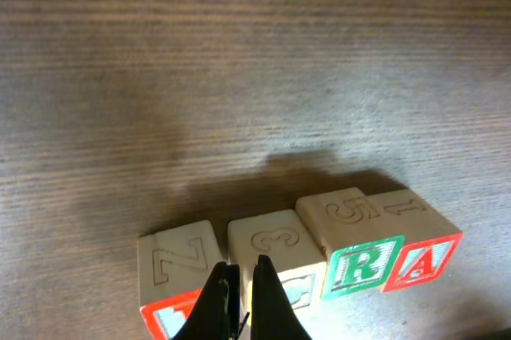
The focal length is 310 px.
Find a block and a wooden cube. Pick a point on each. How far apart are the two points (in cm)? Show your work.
Block: at (179, 255), depth ~ 11.4 cm
Wooden cube: at (411, 219), depth ~ 13.0 cm
Gap across the image ~ 9.5 cm
Depth gap = 13.0 - 11.4 = 1.6 cm
Straight-line distance = sqrt(gap across the image**2 + depth gap**2) = sqrt(9.5**2 + 1.6**2) = 9.6 cm
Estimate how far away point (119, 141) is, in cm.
9.9
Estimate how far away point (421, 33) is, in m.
0.105
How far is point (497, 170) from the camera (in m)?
0.160
